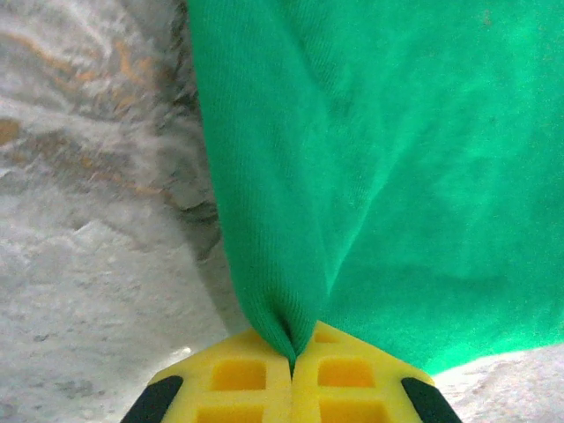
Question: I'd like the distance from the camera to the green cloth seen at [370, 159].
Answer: approximately 0.119 m

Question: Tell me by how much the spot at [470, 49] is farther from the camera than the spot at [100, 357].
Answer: approximately 0.049 m

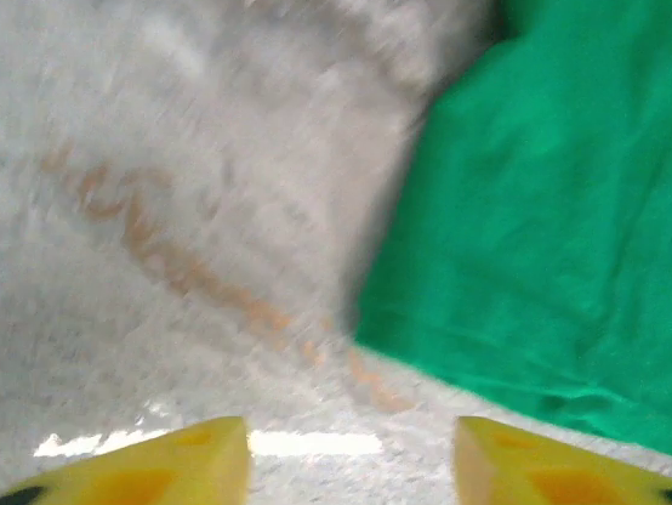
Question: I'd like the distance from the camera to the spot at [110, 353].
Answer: approximately 0.115 m

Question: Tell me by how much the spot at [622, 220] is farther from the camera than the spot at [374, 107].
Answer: approximately 0.037 m

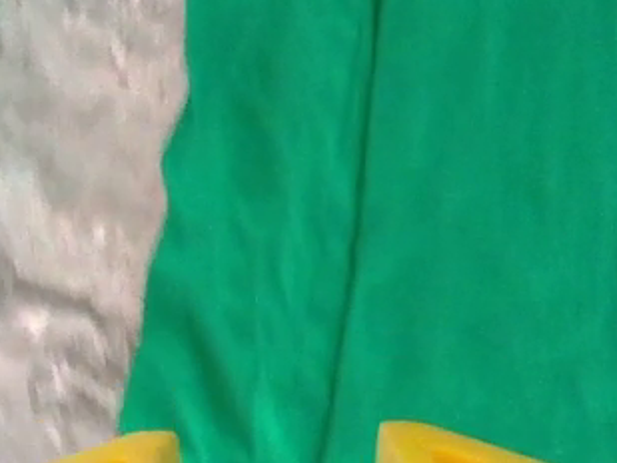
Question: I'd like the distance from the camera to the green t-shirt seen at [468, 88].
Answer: approximately 0.265 m

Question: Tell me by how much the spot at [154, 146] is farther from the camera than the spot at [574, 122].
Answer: approximately 0.135 m

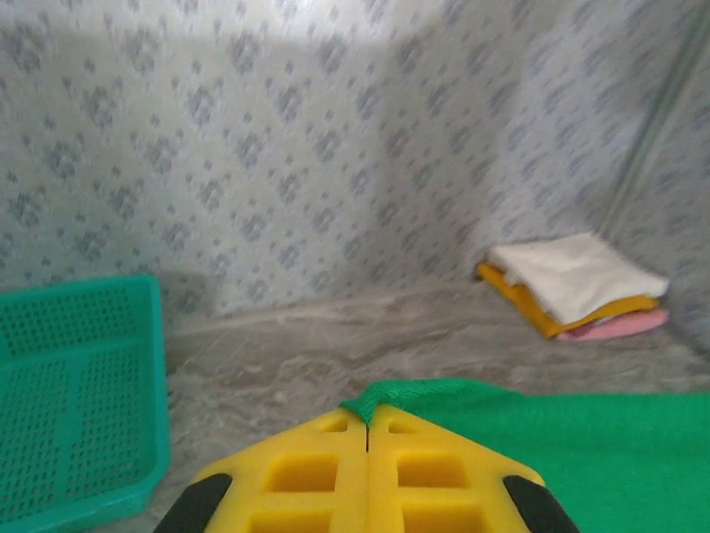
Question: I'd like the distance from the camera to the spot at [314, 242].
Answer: approximately 0.750 m

